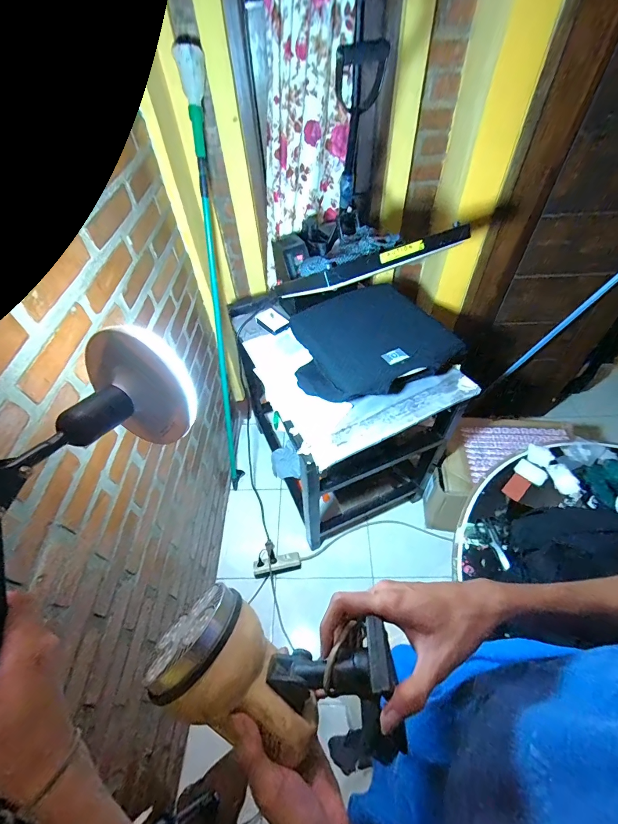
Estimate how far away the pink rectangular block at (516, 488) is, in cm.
106.1
